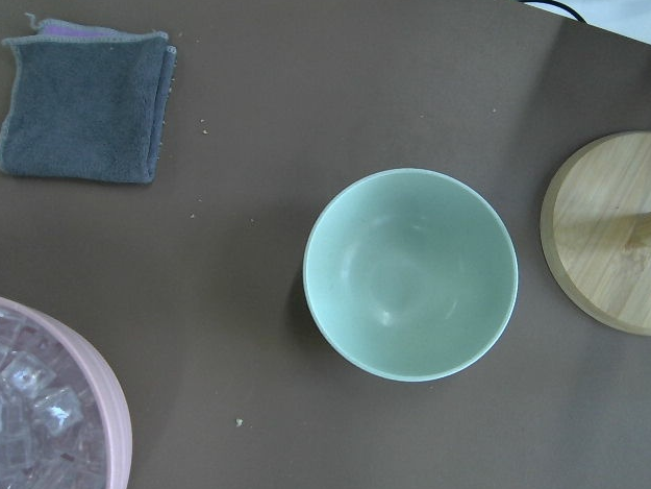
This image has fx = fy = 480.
Please report the distance between the lens and pixel x=256, y=342. In centimeters, please. about 35.6 centimetres
distance camera pixel x=214, y=205
In centimeters, please. about 37.3 centimetres
What's the camera depth reading for pixel x=531, y=150? In centimeters, please. about 36.9 centimetres
how about pixel x=360, y=59, is it farther than 71 centimetres from the camera
Yes or no? no
Could you figure out which of pixel x=465, y=316 and pixel x=617, y=52 is farther away? pixel x=617, y=52
